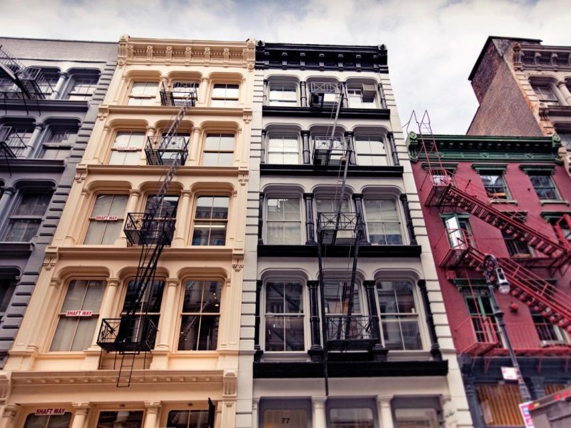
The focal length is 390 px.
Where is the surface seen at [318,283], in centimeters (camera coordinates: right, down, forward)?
(125, 259, 1432)

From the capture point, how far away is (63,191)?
16609 mm

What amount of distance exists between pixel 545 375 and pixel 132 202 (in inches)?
655

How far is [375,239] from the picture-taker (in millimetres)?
16012

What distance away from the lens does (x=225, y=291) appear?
1420 cm

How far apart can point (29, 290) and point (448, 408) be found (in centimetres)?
1471

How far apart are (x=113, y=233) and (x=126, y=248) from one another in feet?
5.33

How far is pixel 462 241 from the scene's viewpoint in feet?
49.6

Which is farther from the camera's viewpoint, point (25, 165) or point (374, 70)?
point (374, 70)

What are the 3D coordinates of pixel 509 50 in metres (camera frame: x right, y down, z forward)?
(14.05, -10.29, 23.91)

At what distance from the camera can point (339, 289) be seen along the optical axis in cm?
1456

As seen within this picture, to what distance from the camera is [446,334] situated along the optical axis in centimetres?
1323

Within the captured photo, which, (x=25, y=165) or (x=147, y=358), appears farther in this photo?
(x=25, y=165)

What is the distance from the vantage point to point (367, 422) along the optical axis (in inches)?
480

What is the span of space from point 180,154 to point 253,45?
883cm

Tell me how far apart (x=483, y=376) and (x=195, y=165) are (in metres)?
13.9

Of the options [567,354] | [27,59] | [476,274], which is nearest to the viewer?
[567,354]

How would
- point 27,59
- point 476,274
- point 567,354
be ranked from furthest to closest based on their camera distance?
1. point 27,59
2. point 476,274
3. point 567,354

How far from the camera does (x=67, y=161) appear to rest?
17541 millimetres

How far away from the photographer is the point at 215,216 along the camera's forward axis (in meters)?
16.4

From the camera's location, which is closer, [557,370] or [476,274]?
[557,370]

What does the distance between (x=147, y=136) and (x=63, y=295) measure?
806 cm

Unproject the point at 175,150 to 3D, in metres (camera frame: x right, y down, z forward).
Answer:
(-4.76, -2.75, 17.02)
